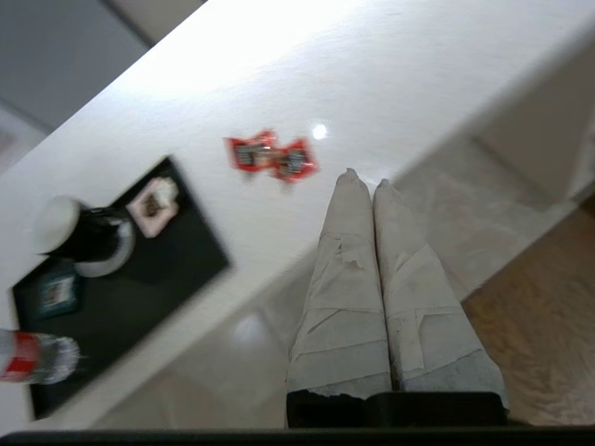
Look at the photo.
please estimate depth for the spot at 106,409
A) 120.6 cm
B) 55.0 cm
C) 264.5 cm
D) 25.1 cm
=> B
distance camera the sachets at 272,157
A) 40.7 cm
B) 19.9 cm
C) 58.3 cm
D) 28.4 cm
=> C
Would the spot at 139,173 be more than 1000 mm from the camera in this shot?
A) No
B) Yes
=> A
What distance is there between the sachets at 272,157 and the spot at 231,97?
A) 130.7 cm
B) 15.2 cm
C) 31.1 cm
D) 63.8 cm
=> B
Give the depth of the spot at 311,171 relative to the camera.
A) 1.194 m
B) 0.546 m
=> B
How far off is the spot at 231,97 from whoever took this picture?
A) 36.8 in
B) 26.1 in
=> B
